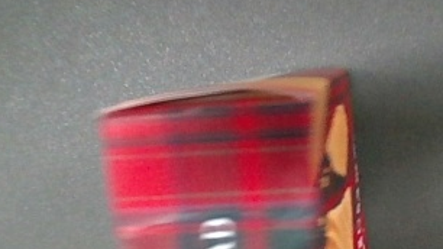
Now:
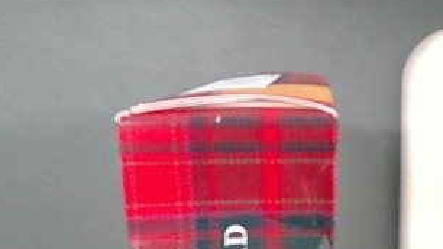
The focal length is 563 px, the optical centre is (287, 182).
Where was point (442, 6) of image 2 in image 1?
out of view
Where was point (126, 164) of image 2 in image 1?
moved
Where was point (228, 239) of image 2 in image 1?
moved
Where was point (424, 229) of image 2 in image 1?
out of view
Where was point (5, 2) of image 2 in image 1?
[75, 106]
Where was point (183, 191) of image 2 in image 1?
moved
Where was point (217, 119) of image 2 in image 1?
moved
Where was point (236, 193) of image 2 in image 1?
moved
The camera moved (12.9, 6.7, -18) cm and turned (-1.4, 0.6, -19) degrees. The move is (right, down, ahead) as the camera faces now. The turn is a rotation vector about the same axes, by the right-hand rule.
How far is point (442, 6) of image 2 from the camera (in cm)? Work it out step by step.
Match in image 1: out of view, so can't triangulate
Estimated depth ≈ 36.2 cm
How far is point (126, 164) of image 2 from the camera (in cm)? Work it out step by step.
Match in image 1: it moved, so can't triangulate
Estimated depth ≈ 10.9 cm
